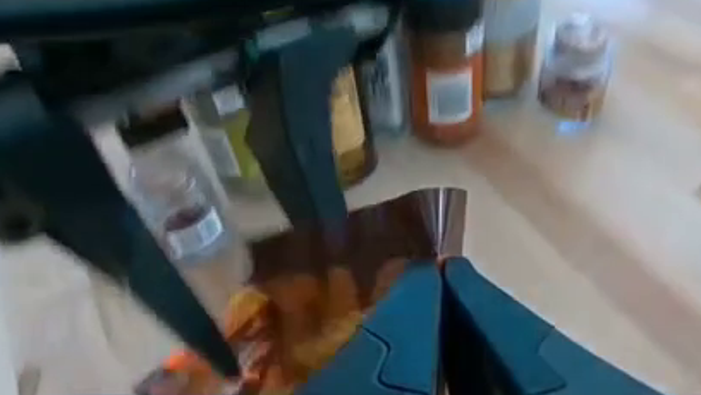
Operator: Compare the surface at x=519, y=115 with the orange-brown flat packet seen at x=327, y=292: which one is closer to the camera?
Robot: The orange-brown flat packet seen at x=327, y=292 is nearer the lens.
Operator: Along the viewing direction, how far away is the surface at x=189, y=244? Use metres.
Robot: It's roughly 0.306 m from the lens.
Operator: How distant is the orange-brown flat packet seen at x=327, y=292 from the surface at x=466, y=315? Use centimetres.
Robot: They're about 5.4 cm apart.
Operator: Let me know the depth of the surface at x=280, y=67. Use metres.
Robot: It's about 0.156 m away.
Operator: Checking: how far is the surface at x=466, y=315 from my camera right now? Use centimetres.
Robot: 7.9 cm.
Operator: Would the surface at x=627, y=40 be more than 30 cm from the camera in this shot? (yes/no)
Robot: yes
